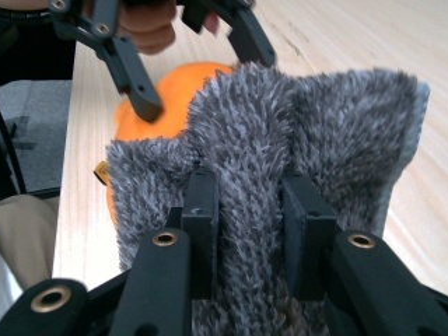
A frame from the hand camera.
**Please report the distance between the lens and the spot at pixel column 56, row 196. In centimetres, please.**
Approx. 37.5 centimetres

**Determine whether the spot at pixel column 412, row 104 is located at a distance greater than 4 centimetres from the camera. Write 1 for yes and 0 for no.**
1

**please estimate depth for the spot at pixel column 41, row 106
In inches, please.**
Approx. 55.3 inches

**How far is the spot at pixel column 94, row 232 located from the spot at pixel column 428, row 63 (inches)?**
Approx. 15.1 inches

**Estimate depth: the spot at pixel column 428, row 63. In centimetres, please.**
Approx. 34.6 centimetres

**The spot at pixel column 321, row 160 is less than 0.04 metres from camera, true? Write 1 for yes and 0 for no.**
0

